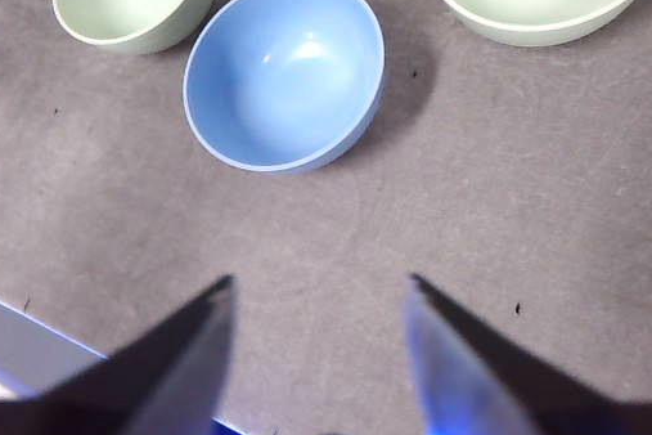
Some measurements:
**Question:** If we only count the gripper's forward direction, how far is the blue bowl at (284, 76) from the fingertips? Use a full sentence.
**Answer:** Ignoring sideways offset, the blue bowl at (284, 76) is ahead of the fingertips along the tool axis by 305 mm.

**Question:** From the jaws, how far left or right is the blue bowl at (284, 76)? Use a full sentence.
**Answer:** Lining my fingers up with the blue bowl at (284, 76) takes a sideways move of 27 mm to the left.

